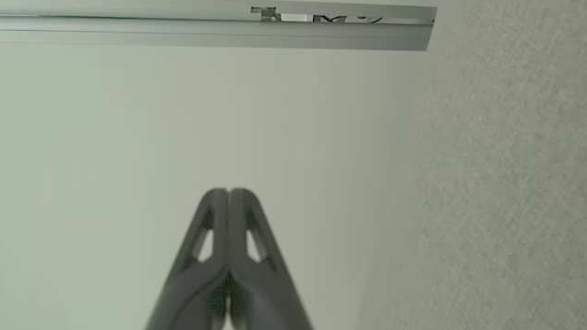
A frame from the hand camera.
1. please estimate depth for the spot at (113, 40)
0.638 m
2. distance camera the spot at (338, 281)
0.956 m
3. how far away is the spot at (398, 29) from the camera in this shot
0.673 m
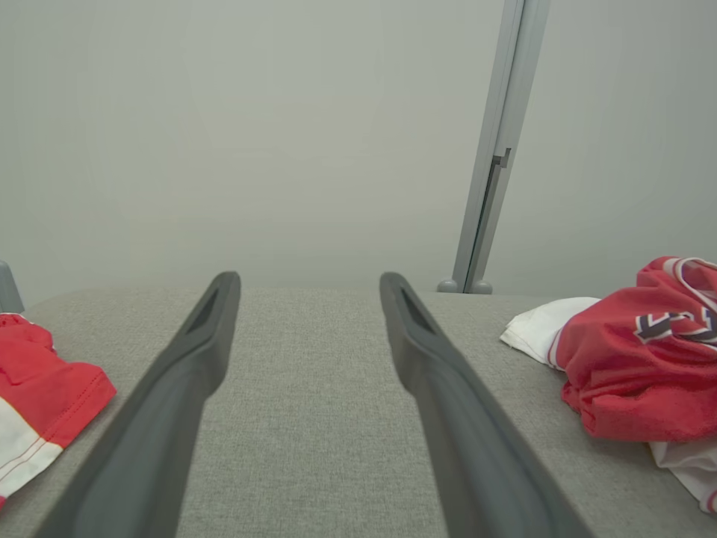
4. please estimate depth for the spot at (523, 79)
0.606 m
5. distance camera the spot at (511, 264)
0.753 m
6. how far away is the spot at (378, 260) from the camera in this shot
0.730 m
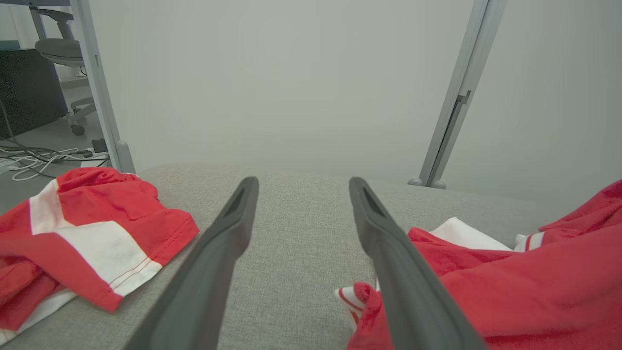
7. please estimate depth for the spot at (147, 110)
0.713 m
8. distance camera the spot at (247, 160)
0.743 m
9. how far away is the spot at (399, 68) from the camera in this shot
0.578 m
